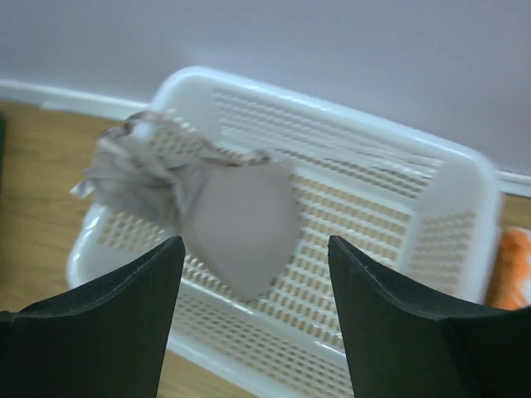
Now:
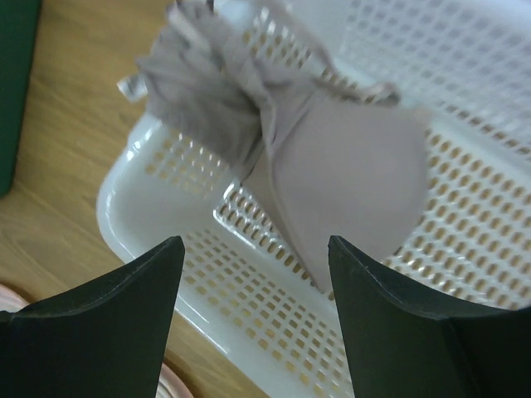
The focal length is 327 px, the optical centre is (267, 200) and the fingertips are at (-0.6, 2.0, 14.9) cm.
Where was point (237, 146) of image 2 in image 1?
[164, 213]
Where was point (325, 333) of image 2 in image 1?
[260, 335]
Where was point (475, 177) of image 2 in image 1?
[330, 197]
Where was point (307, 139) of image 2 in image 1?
[210, 198]
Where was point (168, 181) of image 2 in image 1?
[116, 247]
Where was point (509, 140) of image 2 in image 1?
[349, 171]
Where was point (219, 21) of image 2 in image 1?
[132, 137]
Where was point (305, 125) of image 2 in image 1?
[206, 189]
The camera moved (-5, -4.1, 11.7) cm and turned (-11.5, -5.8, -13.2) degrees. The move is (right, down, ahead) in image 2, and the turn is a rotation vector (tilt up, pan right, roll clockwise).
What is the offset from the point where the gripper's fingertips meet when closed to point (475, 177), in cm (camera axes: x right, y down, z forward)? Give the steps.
Same point in image 1: (330, 197)
Lens distortion: small
With the camera's turn undone = (330, 197) rotated by (11.5, 5.8, 13.2) degrees = (373, 149)
Shift in x = 373 - 475 = -102 px
Pixels from centre = 373 - 267 = 106 px
Depth = (focal length * move right - pixels from centre * move ahead) / shift = (327 * (-5) - 106 * 11.7) / (-102) = (-1635 - 1240.2) / (-102) = -2875.2 / (-102) = 28.2 cm
Right of the camera ~ 18.2 cm
Down from the camera ~ -2.0 cm
From the fingertips = (right, down, depth) - fingertips = (18.2, -2.0, 28.2) - (-0.6, 2.0, 14.9) = (18.8, -4.0, 13.3) cm
Would closing now pinch that exact spot? no
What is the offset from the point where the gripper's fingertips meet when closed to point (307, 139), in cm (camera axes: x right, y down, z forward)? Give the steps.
Same point in image 1: (210, 198)
Lens distortion: small
With the camera's turn undone = (210, 198) rotated by (11.5, 5.8, 13.2) degrees = (252, 123)
Shift in x = 252 - 307 = -55 px
Pixels from centre = 252 - 267 = -15 px
Depth = (focal length * move right - pixels from centre * move ahead) / shift = (327 * (-5) - (-15) * 11.7) / (-55) = (-1635 - (-175.5)) / (-55) = -1459.5 / (-55) = 26.5 cm
Right of the camera = (x - centre x) * depth / focal length = (307 - 267) * 26.5 / 327 = 3.2 cm
Down from the camera = (y - centre y) * depth / focal length = (139 - 200) * 26.5 / 327 = -4.9 cm
From the fingertips = (right, down, depth) - fingertips = (3.2, -4.9, 26.5) - (-0.6, 2.0, 14.9) = (3.8, -6.9, 11.6) cm
Would closing now pinch that exact spot? no
